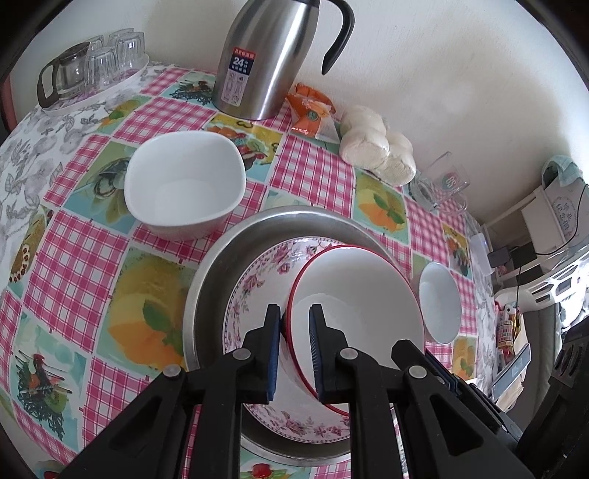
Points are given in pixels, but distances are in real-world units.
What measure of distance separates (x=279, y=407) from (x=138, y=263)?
0.181 metres

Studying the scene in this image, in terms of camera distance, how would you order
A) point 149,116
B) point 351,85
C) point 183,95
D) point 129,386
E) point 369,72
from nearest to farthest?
point 129,386 < point 149,116 < point 183,95 < point 369,72 < point 351,85

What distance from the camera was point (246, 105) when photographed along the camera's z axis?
0.288 m

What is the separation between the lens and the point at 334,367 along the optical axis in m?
0.073

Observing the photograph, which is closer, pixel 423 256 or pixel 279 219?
pixel 279 219

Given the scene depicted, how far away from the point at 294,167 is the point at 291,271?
0.549 ft

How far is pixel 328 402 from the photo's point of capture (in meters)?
0.065

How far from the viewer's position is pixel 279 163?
0.972ft

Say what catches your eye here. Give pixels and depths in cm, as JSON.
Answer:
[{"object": "pink floral plate", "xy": [257, 280], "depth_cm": 17.7}, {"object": "red-rimmed white bowl", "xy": [353, 295], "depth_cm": 16.9}, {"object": "pale round bowl", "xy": [440, 302], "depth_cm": 27.7}, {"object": "white square bowl", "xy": [183, 184], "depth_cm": 22.7}, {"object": "steel thermos jug", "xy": [264, 59], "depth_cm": 21.8}, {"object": "round metal pan", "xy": [205, 280], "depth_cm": 14.7}]

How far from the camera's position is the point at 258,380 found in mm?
68

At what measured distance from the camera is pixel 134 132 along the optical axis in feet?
0.738

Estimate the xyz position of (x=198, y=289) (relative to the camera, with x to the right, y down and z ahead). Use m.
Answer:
(-0.064, 0.024, 0.141)

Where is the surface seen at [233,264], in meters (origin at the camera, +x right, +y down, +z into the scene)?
(-0.045, 0.009, 0.164)

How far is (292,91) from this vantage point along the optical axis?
12.81 inches

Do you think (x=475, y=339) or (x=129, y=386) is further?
(x=475, y=339)

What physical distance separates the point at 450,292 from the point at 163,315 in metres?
0.368

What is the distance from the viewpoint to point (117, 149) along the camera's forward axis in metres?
0.208

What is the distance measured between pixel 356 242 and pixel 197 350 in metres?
0.184
